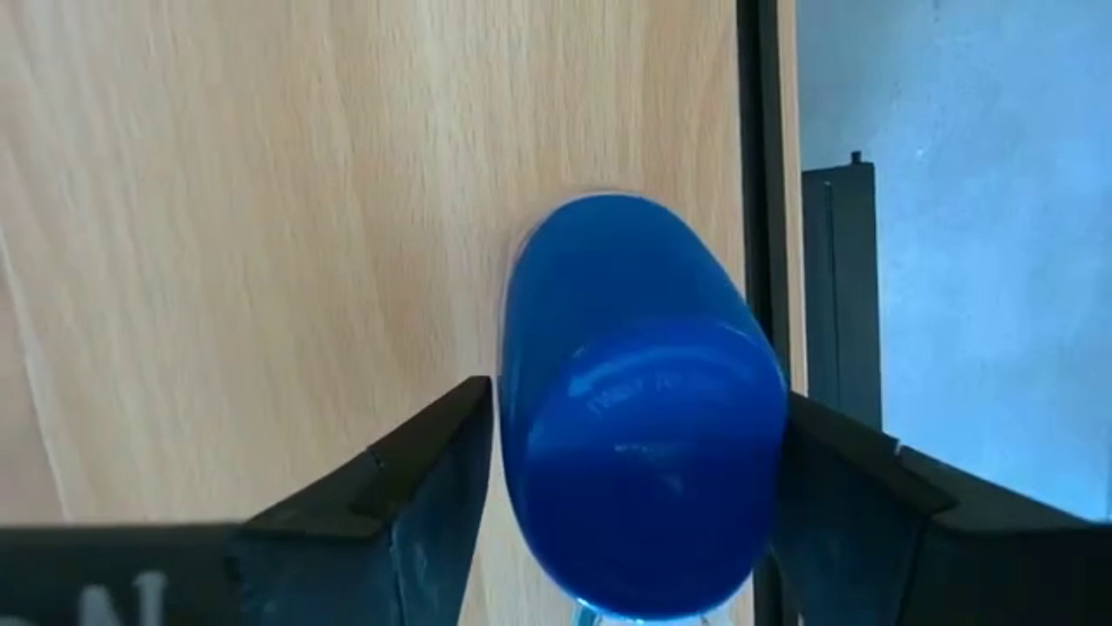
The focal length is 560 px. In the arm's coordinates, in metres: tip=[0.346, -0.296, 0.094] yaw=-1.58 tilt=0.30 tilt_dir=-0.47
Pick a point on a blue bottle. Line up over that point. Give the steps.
Blue bottle: pixel (642, 418)
Going straight down, the gripper lands at: (604, 406)
Error right in the image ≈ -0.003 m
Error up in the image ≈ 0.007 m (as if seen from straight overhead; perspective puts the point's pixel below the landing spot)
Image right, in the arm's axes = (cos(yaw), sin(yaw)) = (cos(-1.58), sin(-1.58)) = (-0.009, -1.000)
Image up, in the arm's axes = (-sin(yaw), cos(yaw)) = (1.000, -0.009)
Move = error right * image right + error up * image up = -0.003 * (-0.009, -1.000) + 0.007 * (1.000, -0.009) = (0.007, 0.003) m
Goal = tip + move = (0.346, -0.296) + (0.007, 0.003) = (0.353, -0.293) m
Distance to move = sqrt(0.007^2 + 0.003^2) = 0.008 m
Lined up before moving (within 0.02 m)? 0.008 < 0.02, so yes
